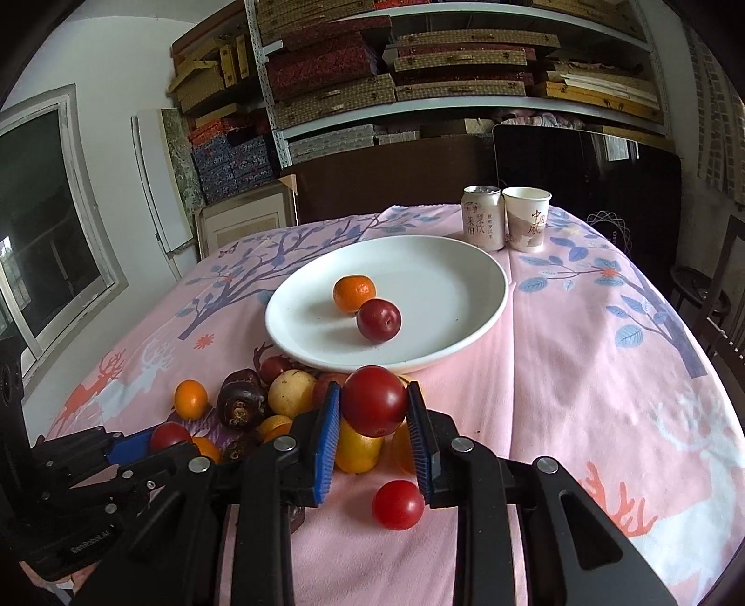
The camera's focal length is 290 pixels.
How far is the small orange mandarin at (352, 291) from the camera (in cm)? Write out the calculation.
Actual size ≈ 4.4 cm
Endpoints: (336, 306), (369, 278)
Apparent size = √((369 − 336)² + (306 − 278)²) = 43 px
Depth = focal length × actual size ÷ apparent size = 290 × 4.4 ÷ 43 = 29.7 cm
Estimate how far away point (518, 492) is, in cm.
6.4
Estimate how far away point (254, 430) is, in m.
0.210
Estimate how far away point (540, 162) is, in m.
0.822
